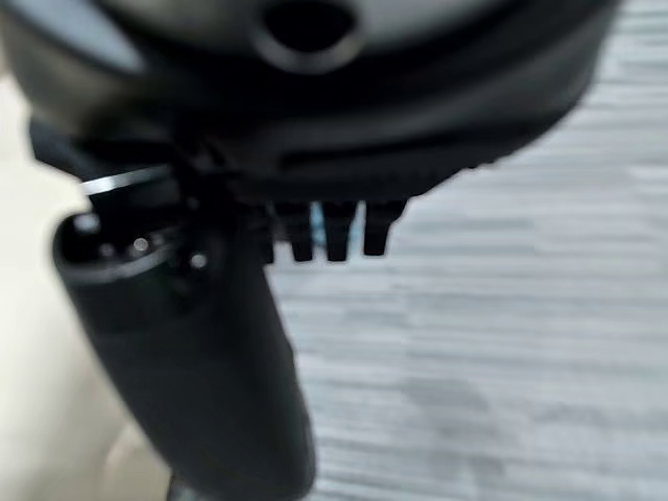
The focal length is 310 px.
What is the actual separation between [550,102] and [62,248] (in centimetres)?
8.7

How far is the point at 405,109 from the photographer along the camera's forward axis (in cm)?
4.8

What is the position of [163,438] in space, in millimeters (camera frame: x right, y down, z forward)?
(-41, 42, 75)

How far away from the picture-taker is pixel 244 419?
0.080m

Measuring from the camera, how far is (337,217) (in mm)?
115

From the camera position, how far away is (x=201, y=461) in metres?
0.084

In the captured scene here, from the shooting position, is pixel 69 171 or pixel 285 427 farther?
pixel 285 427

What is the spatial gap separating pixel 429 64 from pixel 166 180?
0.158 feet

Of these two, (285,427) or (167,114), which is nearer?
(167,114)

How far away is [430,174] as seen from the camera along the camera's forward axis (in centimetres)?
6.4

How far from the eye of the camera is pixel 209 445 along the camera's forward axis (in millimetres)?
80

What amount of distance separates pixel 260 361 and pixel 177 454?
1.35 inches

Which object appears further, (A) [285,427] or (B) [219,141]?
(A) [285,427]

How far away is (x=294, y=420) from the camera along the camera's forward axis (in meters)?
0.092

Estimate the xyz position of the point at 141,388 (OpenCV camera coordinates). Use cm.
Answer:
(-4.0, 2.7, 6.6)

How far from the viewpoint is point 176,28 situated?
0.050 metres

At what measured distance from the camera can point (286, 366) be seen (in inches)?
3.30

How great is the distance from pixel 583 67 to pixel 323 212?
0.258 ft

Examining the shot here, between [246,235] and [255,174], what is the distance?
0.51 inches

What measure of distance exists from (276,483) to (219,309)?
7.2 cm

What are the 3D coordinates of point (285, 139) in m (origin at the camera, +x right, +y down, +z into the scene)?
(-0.009, -0.022, 0.056)
